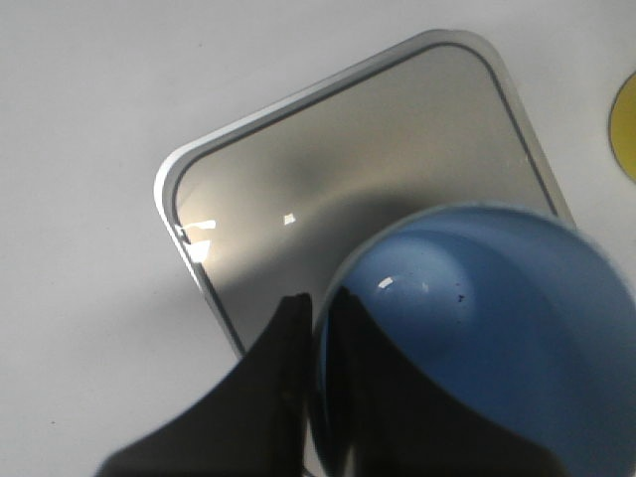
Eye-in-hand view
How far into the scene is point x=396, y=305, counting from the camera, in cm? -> around 18.8 cm
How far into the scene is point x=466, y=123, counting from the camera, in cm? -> around 19.1 cm
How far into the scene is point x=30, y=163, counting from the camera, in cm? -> around 20.3 cm
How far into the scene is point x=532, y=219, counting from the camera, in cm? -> around 15.9 cm
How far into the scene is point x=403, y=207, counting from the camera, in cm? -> around 18.6 cm
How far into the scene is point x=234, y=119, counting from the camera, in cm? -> around 21.2 cm
